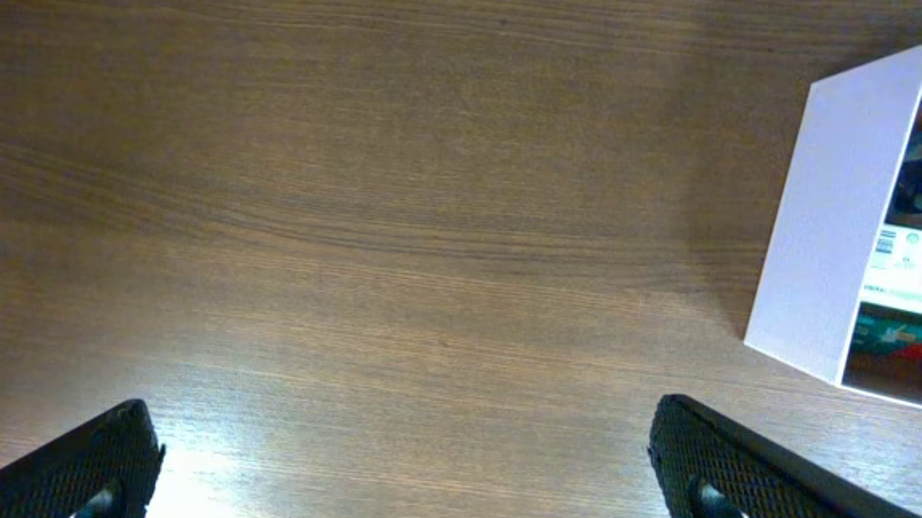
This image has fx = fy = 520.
How much approach distance remains between the fingertips and the box near (834, 321)?
In the pointing direction, the distance still to close between the jaws and the box near (834, 321) is 0.173 m.
How far left or right of the fingertips is the box near (834, 321)?
To line the gripper up with the box near (834, 321), it needs to move 0.241 m right.
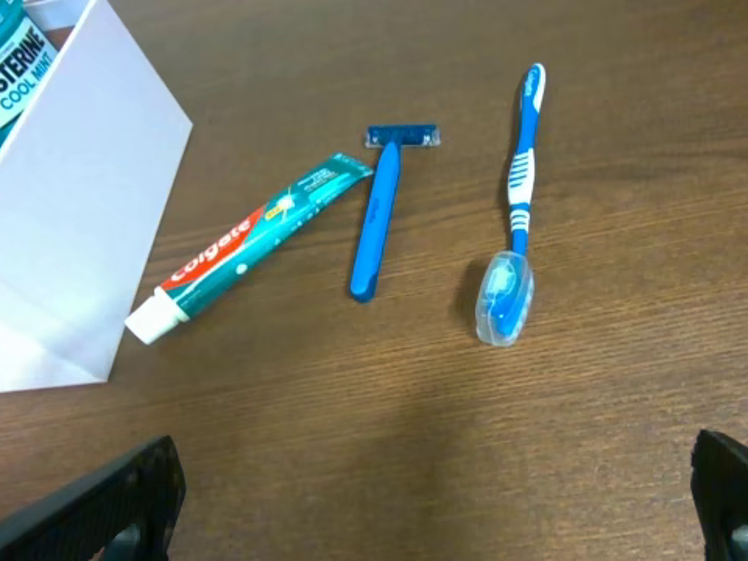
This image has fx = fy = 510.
How much approach distance remains between the fingertips and the box near (39, 256)?
In the pointing direction, the distance still to close between the jaws and the box near (39, 256) is 0.124 m.
How far left or right of the fingertips is the toothpaste near (198, 282)?
To line the gripper up with the toothpaste near (198, 282), it needs to move 0.110 m left.
